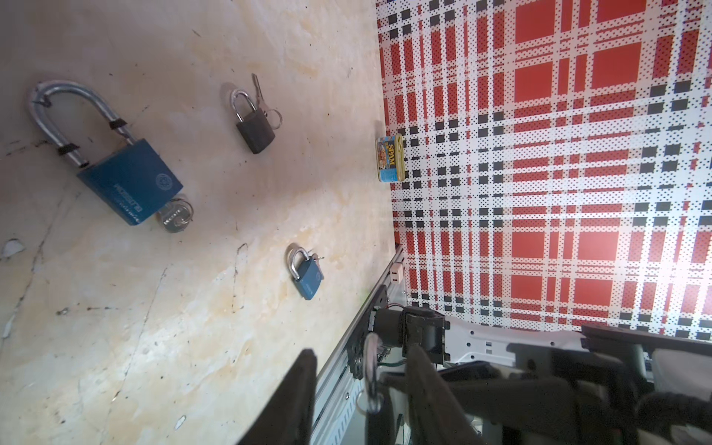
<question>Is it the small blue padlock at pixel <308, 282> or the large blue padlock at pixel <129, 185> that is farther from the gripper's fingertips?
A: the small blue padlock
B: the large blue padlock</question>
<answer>A</answer>
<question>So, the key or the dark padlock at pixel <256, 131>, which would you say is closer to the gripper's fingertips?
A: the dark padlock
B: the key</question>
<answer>B</answer>
